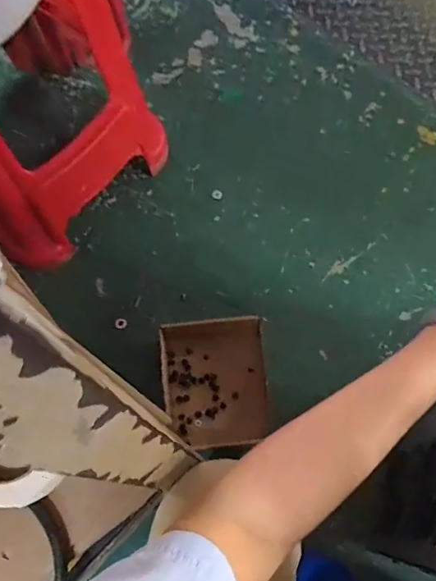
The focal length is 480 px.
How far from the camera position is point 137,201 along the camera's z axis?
0.99 meters

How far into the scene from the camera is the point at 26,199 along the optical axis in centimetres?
80.3

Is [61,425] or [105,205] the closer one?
[61,425]

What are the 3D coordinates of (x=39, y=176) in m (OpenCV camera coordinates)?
(-0.269, -0.159, 0.799)

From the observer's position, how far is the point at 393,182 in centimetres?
96.6

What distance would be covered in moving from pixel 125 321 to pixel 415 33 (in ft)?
2.83

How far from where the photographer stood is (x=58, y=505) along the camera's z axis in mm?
401

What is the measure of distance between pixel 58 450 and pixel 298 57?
3.595 ft

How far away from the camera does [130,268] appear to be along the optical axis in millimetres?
940

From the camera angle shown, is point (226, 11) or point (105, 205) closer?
point (105, 205)

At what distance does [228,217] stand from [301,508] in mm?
723

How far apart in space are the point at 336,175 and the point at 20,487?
2.657 ft

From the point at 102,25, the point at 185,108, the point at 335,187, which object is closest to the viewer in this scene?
the point at 102,25

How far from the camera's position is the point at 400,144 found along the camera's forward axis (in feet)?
3.30

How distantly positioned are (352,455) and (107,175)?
2.397 feet

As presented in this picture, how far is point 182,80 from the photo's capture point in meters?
1.12

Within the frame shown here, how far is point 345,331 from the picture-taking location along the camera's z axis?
2.831ft

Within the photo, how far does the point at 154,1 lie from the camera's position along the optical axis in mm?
1206

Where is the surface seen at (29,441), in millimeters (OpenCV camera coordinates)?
(-62, 51, 154)

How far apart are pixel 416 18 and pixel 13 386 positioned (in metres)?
1.27

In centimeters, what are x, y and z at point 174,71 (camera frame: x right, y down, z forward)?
(-8.5, -43.1, 112.7)

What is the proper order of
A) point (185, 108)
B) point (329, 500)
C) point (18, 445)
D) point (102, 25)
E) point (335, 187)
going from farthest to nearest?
point (185, 108) > point (335, 187) > point (102, 25) > point (329, 500) > point (18, 445)

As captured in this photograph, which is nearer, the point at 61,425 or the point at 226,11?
the point at 61,425
